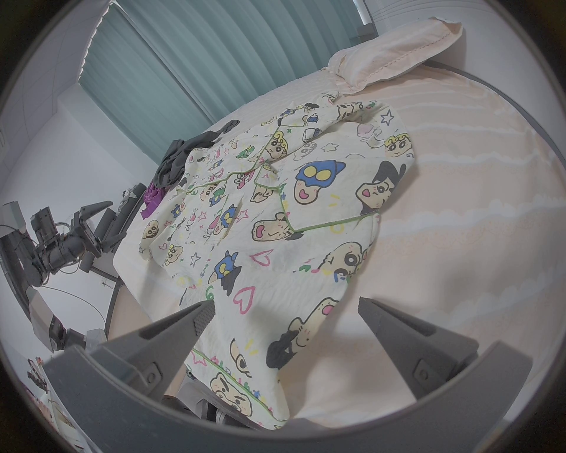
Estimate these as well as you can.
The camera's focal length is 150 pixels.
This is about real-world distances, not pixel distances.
Tell me the distance between the point at column 419, row 258 and the point at column 334, row 124.
214 millimeters.

Tell me the distance between the point at column 266, row 313 and the point at column 245, row 109.
1037 millimeters.

Tell me the distance between the point at column 279, row 151 and the point at column 172, row 176.
522 millimeters.

